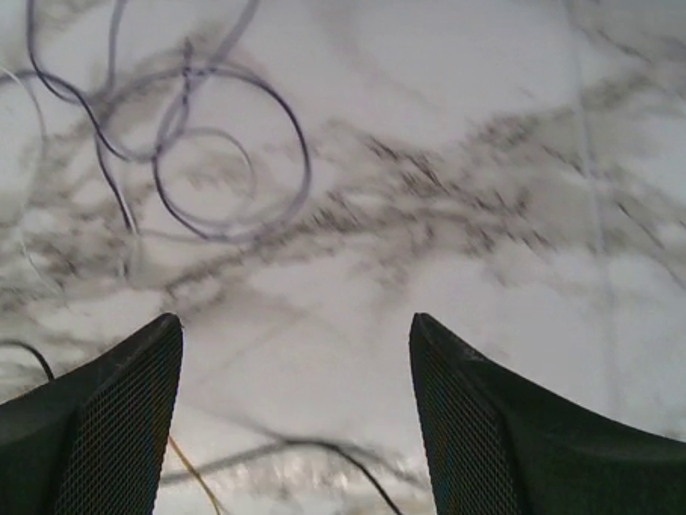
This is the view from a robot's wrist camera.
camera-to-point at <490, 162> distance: 268 millimeters
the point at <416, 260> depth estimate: 280 millimeters
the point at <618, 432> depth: 80 millimeters
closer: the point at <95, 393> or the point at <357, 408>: the point at <95, 393>
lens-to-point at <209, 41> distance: 278 millimeters
